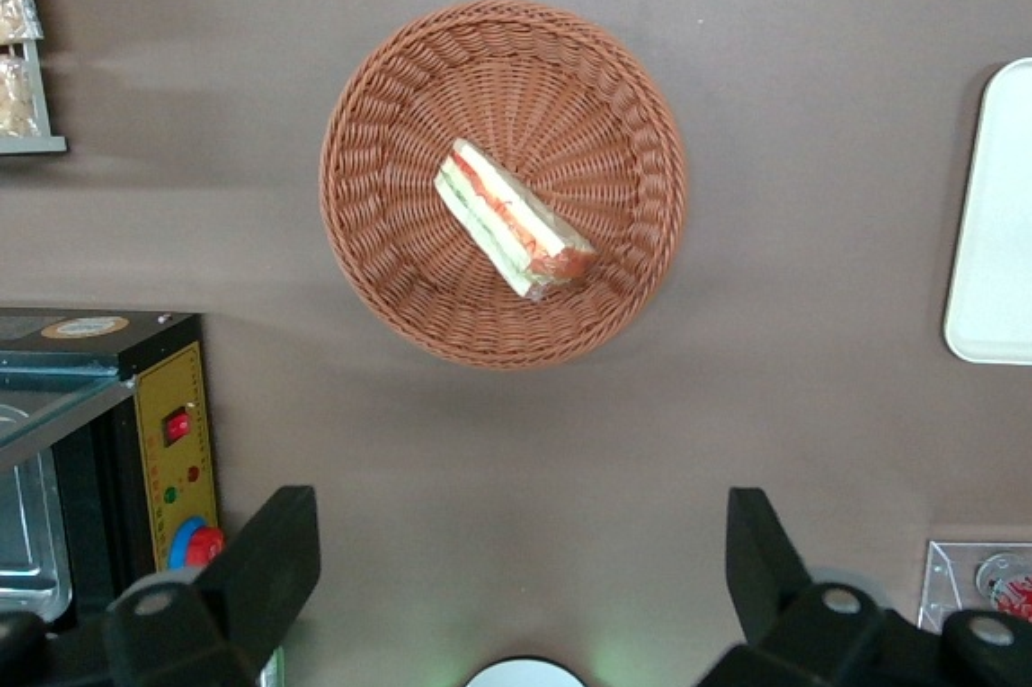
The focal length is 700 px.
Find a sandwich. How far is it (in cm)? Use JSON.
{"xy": [513, 218], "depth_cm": 51.8}
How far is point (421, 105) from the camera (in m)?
0.584
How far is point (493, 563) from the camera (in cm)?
69.0
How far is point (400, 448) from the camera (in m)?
0.665
